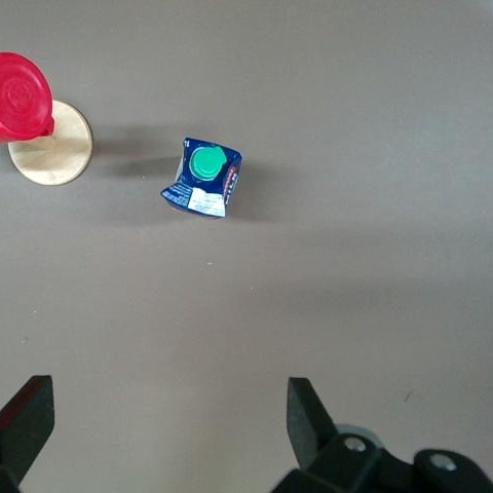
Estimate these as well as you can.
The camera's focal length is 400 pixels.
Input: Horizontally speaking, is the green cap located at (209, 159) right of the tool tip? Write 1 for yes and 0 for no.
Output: 1
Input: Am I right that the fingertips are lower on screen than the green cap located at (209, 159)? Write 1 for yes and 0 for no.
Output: 1
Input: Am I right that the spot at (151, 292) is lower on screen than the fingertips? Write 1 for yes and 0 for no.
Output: 0
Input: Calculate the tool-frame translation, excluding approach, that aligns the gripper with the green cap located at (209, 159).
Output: right by 2.4 cm, up by 13.3 cm
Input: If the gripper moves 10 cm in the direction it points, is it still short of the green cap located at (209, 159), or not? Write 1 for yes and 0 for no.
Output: 1
